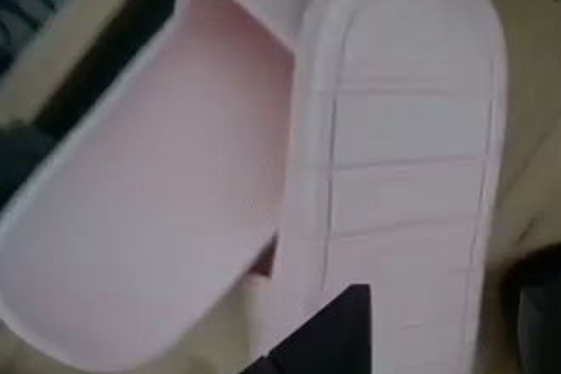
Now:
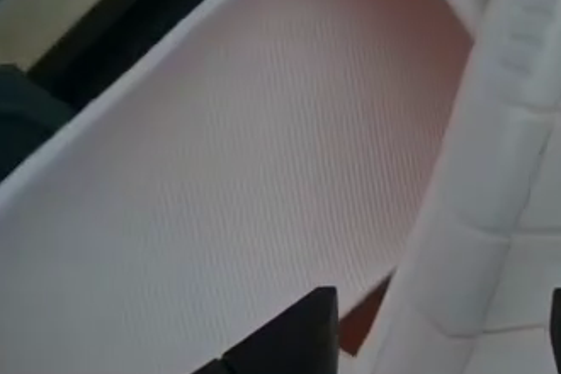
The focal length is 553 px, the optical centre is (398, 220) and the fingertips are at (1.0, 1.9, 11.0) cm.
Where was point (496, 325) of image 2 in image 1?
[342, 230]
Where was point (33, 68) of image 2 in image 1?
[35, 120]
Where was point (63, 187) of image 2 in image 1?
[68, 186]
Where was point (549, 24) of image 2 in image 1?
[318, 43]
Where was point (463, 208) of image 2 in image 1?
[299, 157]
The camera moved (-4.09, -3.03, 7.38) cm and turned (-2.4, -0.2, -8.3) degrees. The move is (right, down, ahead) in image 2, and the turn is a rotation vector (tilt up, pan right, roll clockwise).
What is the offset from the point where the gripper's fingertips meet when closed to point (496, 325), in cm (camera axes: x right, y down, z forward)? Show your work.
Match in image 1: (342, 230)
Lens distortion: small
Without the rotation = (342, 230) rotated by (2.4, 0.2, 8.3) degrees = (345, 199)
Shift in x = 345 − 496 = -151 px
Pixels from centre = 345 − 398 = -53 px
Depth = (focal length × move right − pixels from centre × move ahead) / shift = (553 × (-4.09) − (-53) × 7.38) / (-151) = (-2261.77 − (-391.14)) / (-151) = -1870.63 / (-151) = 12.4 cm
Right of the camera = (x − centre x) × depth / focal length = (496 − 398) × 12.4 / 553 = 2.2 cm
Down from the camera = (y − centre y) × depth / focal length = (325 − 220) × 12.4 / 553 = 2.4 cm
From the fingertips = (right, down, depth) − fingertips = (2.2, 2.4, 12.4) − (1.0, 1.9, 11.0) = (1.2, 0.5, 1.4) cm
Would the fingertips close on that exact spot? maybe
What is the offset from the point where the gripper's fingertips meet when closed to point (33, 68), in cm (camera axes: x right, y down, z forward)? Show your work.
Match in image 1: (35, 120)
Lens distortion: small
Without the rotation = (35, 120) rotated by (2.4, 0.2, 8.3) degrees = (54, 44)
Shift in y = 44 − 68 = -24 px
Pixels from centre = 44 − 220 = -176 px
Depth = (focal length × move down − pixels from centre × move ahead) / shift = (553 × (-3.03) − (-176) × 7.38) / (-24) = (-1675.59 − (-1298.88)) / (-24) = -376.71 / (-24) = 15.7 cm
Right of the camera ≈ -10.5 cm
Down from the camera ≈ -4.4 cm
From the fingertips = (right, down, depth) − fingertips = (-10.5, -4.4, 15.7) − (1.0, 1.9, 11.0) = (-11.5, -6.3, 4.7) cm
Would the fingertips close on that exact spot? no
